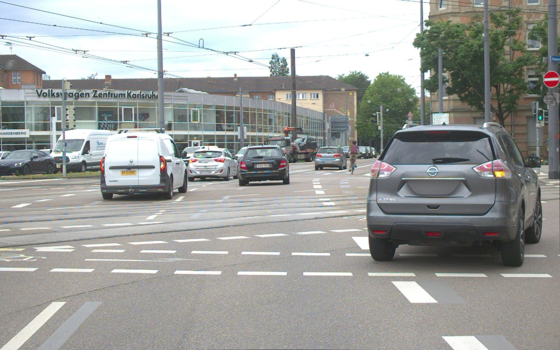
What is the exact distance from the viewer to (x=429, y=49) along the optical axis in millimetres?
69886

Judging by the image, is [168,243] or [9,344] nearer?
[9,344]

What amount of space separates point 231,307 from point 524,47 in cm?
6281

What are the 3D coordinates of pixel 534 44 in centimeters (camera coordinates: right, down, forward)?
(1762, -864, 6867)

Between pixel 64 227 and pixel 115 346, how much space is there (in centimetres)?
957

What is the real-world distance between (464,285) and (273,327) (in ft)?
10.5

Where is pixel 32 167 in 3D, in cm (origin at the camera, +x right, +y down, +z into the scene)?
(-1248, -21, 5071)

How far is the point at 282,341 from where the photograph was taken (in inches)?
294

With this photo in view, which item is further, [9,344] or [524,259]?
[524,259]

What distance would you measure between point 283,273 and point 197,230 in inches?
193

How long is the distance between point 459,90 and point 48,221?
5686cm

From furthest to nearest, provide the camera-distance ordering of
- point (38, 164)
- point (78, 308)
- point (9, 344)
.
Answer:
point (38, 164)
point (78, 308)
point (9, 344)

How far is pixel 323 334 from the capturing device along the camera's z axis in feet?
25.9

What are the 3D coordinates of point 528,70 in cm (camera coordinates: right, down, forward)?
(1769, -710, 7075)

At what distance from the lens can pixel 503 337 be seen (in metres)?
7.86

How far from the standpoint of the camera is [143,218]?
18568 mm

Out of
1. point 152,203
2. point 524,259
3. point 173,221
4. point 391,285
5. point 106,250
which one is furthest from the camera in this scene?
point 152,203

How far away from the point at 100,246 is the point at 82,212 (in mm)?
7763

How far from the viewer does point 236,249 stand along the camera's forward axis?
13502 mm

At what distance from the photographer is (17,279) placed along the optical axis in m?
10.5

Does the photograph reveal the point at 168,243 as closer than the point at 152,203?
Yes

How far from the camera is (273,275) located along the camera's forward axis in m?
11.1

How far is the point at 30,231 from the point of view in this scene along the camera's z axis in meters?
15.8
